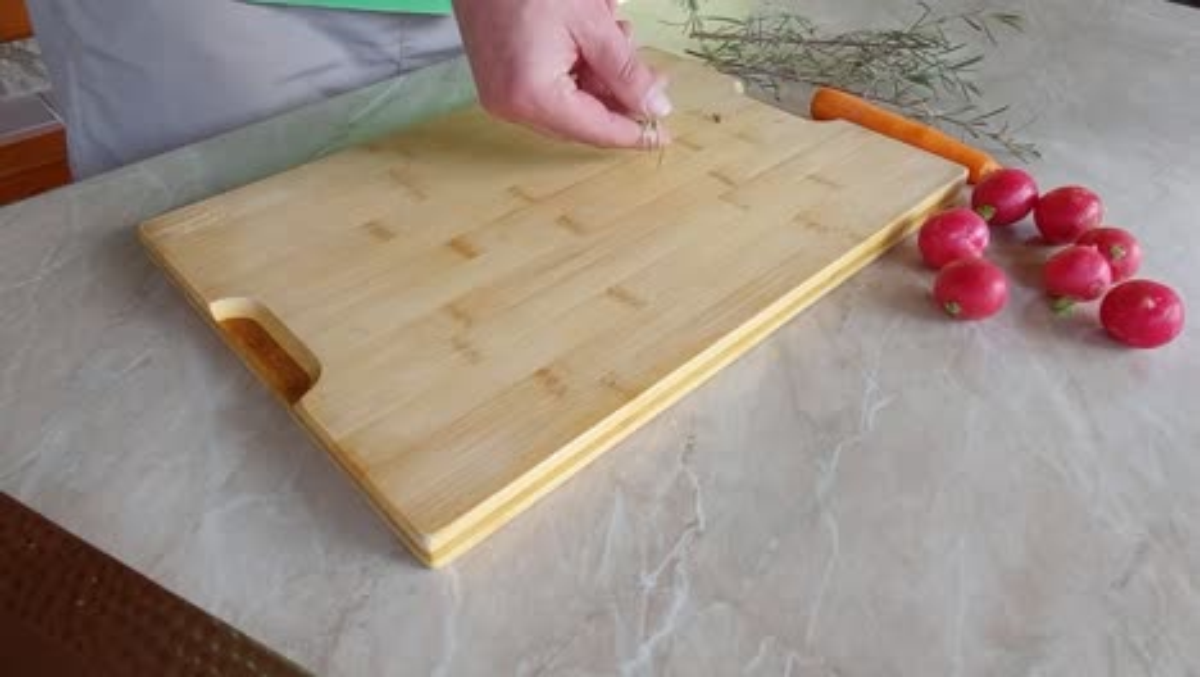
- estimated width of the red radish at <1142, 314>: 4cm
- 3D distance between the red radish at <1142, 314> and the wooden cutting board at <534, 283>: 26cm
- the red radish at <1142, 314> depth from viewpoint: 56cm
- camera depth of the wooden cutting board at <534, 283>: 56cm
